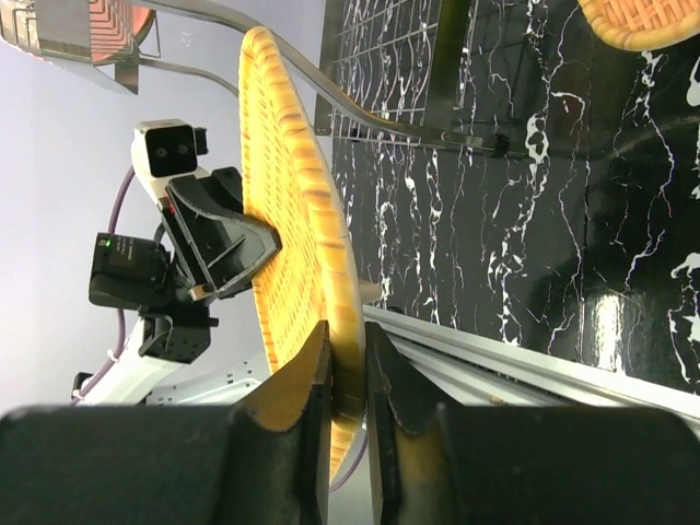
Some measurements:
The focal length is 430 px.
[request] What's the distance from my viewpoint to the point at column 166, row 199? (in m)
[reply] 0.345 m.
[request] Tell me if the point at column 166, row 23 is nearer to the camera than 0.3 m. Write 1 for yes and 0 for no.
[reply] 0
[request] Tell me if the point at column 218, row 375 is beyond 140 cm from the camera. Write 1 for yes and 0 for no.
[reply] 0
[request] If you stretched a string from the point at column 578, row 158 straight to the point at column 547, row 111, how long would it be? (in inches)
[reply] It's about 2.2 in.
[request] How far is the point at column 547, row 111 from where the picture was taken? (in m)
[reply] The depth is 0.353 m.
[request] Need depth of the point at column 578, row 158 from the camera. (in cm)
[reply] It's about 32.5 cm away.
